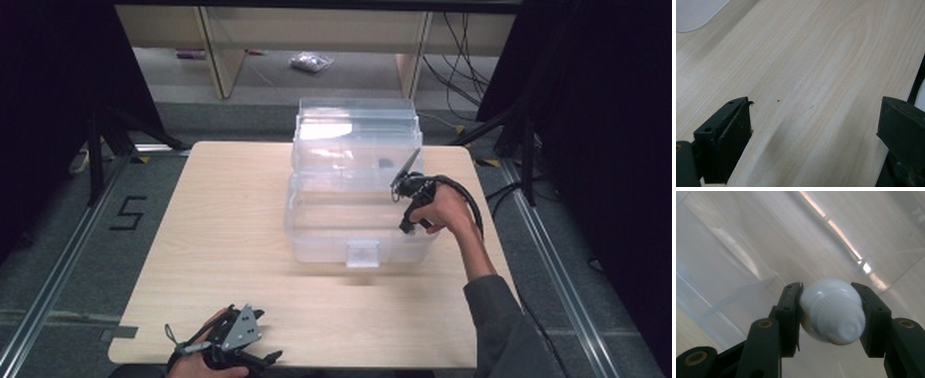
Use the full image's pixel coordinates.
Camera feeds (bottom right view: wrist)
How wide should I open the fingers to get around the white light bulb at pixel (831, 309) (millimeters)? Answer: 26mm
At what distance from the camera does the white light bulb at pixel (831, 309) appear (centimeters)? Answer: 7.4cm
